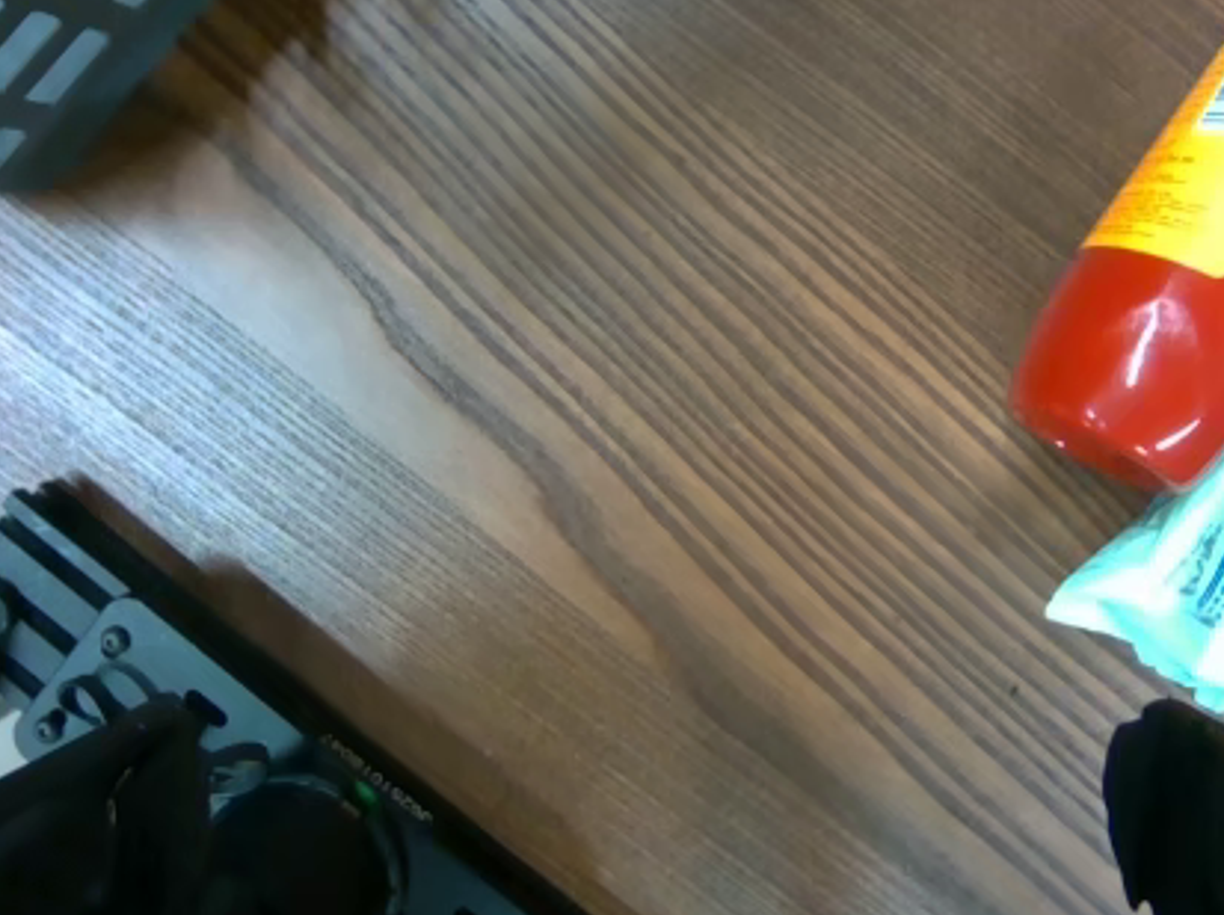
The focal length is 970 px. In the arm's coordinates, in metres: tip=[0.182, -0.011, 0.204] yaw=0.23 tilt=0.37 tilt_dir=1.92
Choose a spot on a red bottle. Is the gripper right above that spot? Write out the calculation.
Red bottle: at (1181, 297)
Going straight down, the gripper lands at: (695, 460)
Gap right in the image: about 0.124 m
Gap up in the image: about 0.053 m
Image right, in the arm's axes = (cos(yaw), sin(yaw)) = (cos(0.23), sin(0.23)) = (0.974, 0.228)
Image up, in the arm's axes = (-sin(yaw), cos(yaw)) = (-0.228, 0.974)
Move = gap right * image right + gap up * image up = 0.124 * (0.974, 0.228) + 0.053 * (-0.228, 0.974) = (0.109, 0.080) m
New position = tip + move = (0.182, -0.011) + (0.109, 0.080) = (0.291, 0.069) m
Distance to move = sqrt(0.109^2 + 0.080^2) = 0.135 m
Lined up (within 0.02 m)? 0.135 >= 0.02, so no
